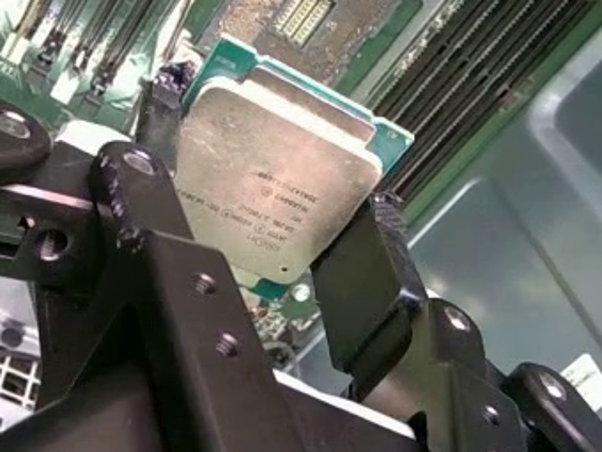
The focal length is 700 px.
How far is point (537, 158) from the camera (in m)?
0.246
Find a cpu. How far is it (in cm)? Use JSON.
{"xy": [273, 187], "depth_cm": 14.4}
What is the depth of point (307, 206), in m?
0.148
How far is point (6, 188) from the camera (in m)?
0.103
